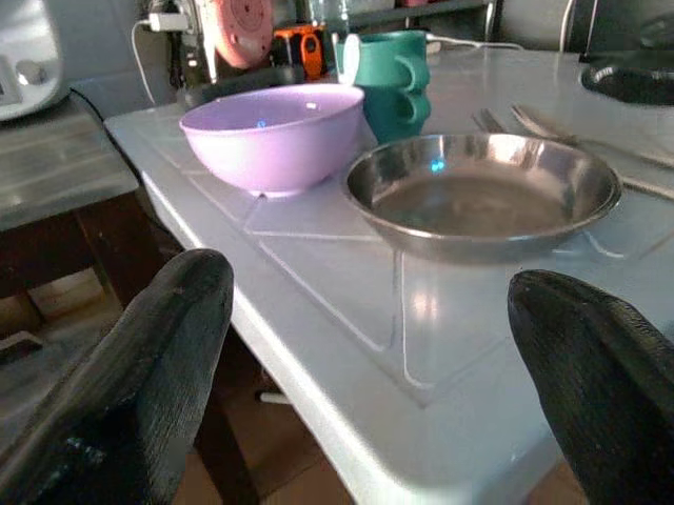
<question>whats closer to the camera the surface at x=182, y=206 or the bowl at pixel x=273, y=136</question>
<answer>bowl at pixel x=273, y=136</answer>
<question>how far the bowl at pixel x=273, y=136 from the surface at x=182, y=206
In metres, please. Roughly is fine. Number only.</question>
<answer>0.12</answer>
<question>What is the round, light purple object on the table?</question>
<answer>A bowl</answer>
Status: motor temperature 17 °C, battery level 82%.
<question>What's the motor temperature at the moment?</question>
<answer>The motor temperature is 17 °C.</answer>
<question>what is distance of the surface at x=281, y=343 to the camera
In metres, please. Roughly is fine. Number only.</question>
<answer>0.20</answer>
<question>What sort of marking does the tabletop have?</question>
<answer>Raised or grooved lines</answer>
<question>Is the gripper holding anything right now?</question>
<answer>No, the gripper is open and isn't holding anything.</answer>
